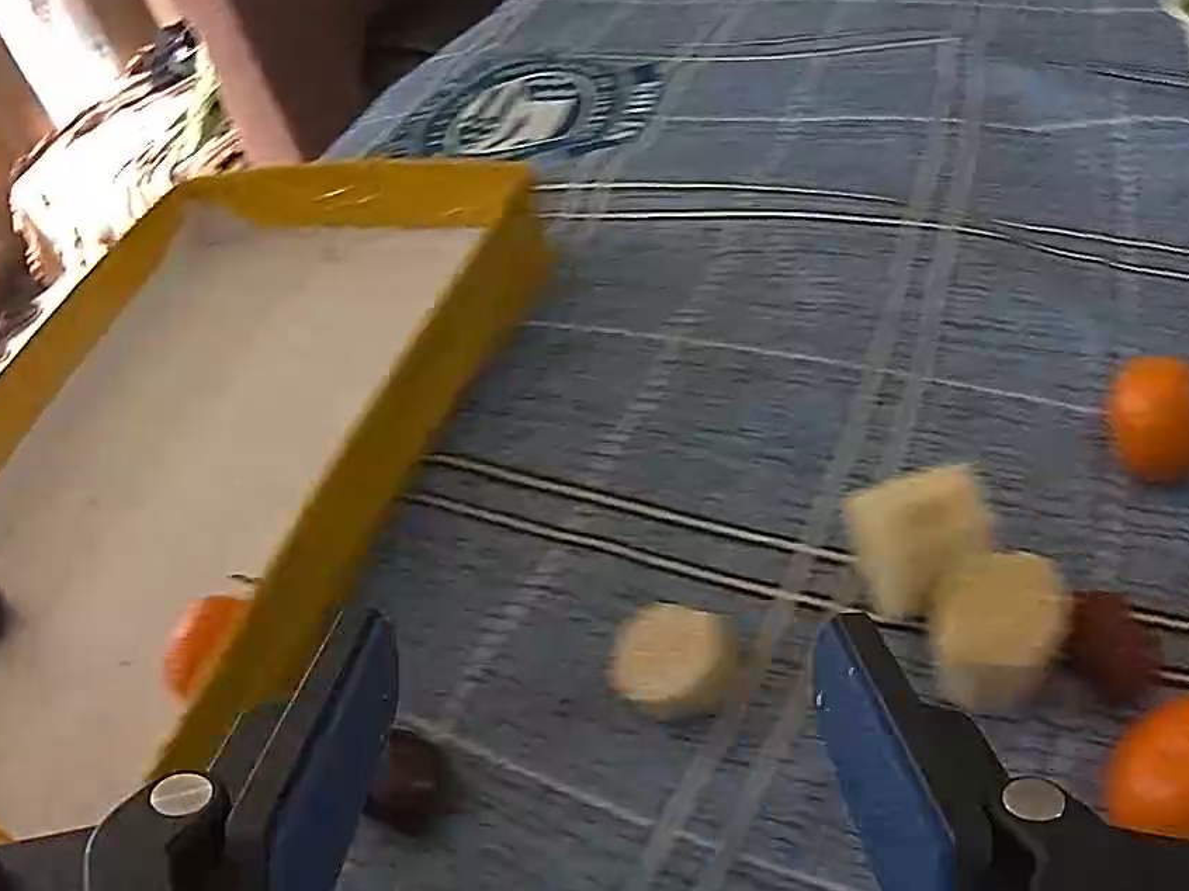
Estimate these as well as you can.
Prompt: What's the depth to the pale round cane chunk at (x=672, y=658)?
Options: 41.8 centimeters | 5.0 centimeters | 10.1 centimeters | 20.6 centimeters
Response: 20.6 centimeters

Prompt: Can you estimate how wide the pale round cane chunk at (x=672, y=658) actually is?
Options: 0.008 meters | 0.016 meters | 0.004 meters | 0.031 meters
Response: 0.031 meters

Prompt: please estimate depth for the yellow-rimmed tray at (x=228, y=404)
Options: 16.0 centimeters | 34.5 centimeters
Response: 34.5 centimeters

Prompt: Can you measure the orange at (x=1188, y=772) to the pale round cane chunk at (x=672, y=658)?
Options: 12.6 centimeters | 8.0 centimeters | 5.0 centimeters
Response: 12.6 centimeters

